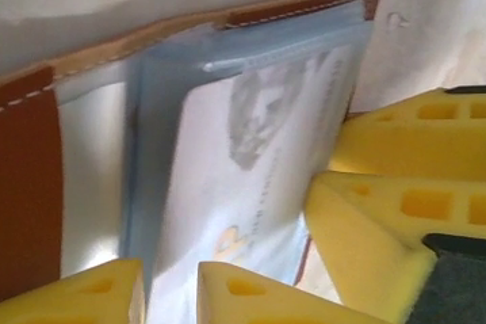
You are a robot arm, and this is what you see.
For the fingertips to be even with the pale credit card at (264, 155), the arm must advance 26 millimeters.
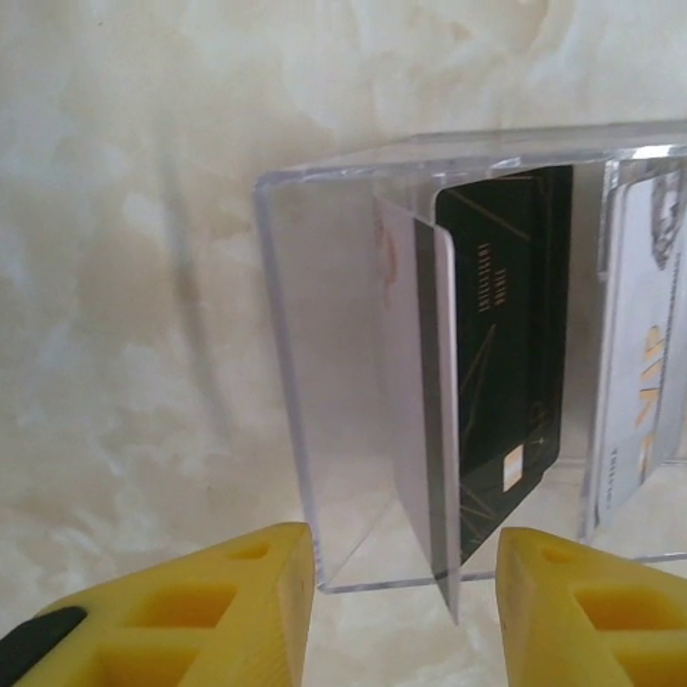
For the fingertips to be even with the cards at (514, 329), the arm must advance 60 millimeters.
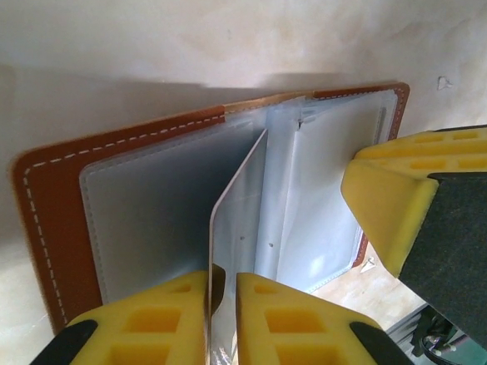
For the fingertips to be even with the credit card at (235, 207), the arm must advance 30 millimeters.
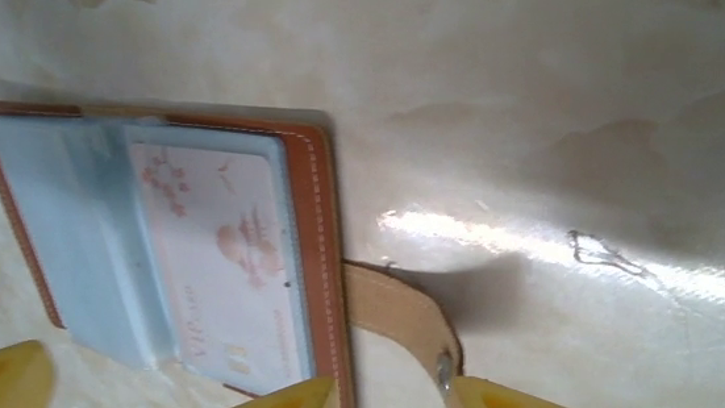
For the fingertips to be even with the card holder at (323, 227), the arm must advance 59 millimeters.
